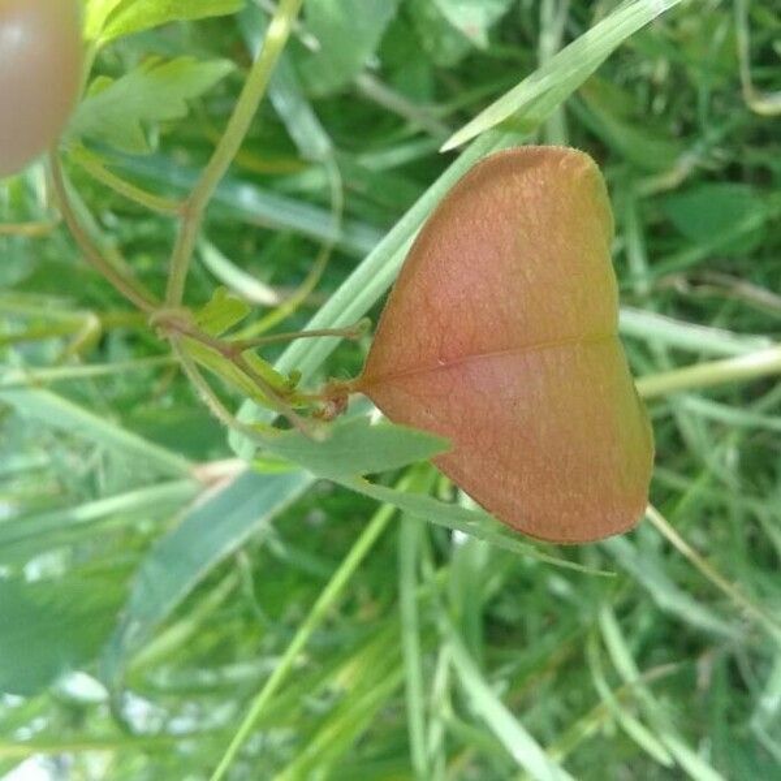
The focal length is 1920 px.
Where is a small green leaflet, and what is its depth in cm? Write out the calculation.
Position in the image: (143, 100)
Endpoints: (69, 134), (228, 61)
Apparent size = √((228 - 69)² + (134 - 61)²) = 175 px
Actual size ≈ 1.5 cm
Depth = focal length · actual size / apparent size = 1920 · 1.5 / 175 = 16.5 cm
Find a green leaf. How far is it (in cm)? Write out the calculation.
Position in the image: (456, 520)
Endpoints: (341, 478), (604, 574)
Apparent size = √((604 - 341)² + (574 - 478)²) = 280 px
Actual size ≈ 2.2 cm
Depth = focal length · actual size / apparent size = 1920 · 2.2 / 280 = 15.1 cm
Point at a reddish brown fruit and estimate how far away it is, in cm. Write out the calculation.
Position in the image: (518, 350)
Endpoints: (487, 159), (561, 542)
Apparent size = √((561 - 487)² + (542 - 159)²) = 390 px
Actual size ≈ 3.0 cm
Depth = focal length · actual size / apparent size = 1920 · 3.0 / 390 = 14.8 cm
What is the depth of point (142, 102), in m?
0.163
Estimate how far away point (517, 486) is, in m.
0.149
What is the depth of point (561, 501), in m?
0.149
